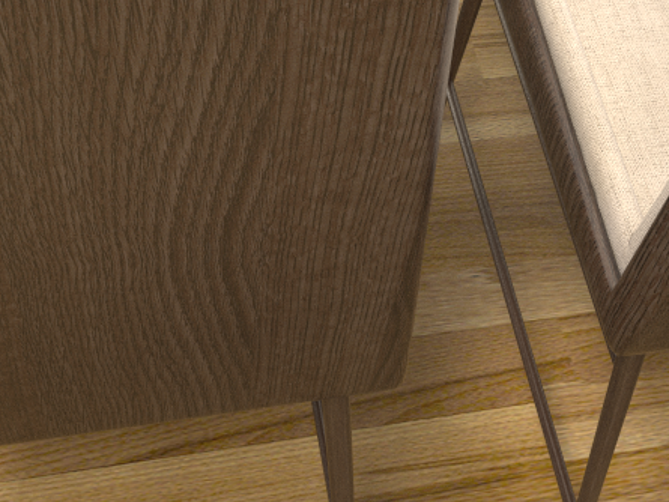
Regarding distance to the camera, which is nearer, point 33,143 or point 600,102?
point 33,143

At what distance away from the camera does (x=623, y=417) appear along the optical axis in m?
1.06

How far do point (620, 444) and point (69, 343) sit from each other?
754 mm

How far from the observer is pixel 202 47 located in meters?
0.52

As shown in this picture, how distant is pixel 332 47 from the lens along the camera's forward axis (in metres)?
0.54

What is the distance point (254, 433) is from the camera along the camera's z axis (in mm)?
1342

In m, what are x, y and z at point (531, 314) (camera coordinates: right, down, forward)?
(0.21, 0.07, 1.43)

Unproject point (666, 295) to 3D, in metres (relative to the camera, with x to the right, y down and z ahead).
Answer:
(0.21, 0.03, 0.86)

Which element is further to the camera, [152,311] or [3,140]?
[152,311]

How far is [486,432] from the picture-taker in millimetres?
1358

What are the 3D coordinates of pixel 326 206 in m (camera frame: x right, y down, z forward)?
(0.00, -0.02, 0.66)

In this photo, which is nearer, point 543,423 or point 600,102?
point 600,102

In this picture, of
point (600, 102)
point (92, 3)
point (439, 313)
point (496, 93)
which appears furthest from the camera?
point (496, 93)

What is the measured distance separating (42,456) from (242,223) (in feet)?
2.38

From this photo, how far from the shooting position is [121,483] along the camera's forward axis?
131 centimetres

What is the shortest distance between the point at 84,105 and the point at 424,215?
217 millimetres

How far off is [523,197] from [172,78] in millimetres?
1014

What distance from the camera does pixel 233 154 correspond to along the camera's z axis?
602mm

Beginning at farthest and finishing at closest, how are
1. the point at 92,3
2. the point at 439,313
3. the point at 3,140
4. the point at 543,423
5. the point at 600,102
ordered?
1. the point at 439,313
2. the point at 543,423
3. the point at 600,102
4. the point at 3,140
5. the point at 92,3

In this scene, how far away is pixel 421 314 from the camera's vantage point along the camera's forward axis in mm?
1424

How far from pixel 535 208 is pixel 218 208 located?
907 mm

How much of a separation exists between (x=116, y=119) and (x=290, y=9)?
97mm

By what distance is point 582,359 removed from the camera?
1.41m
